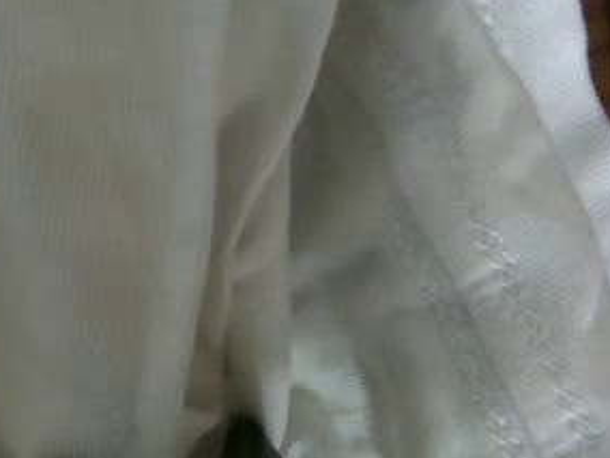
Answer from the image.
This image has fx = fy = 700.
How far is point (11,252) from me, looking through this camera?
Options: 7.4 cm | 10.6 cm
7.4 cm
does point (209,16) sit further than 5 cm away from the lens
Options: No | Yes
Yes
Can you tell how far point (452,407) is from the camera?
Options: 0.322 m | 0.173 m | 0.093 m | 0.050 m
0.093 m
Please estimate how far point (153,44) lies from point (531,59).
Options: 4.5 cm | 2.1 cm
4.5 cm
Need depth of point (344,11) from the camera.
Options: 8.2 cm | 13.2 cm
8.2 cm
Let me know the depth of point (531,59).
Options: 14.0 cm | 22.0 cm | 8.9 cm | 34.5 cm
8.9 cm
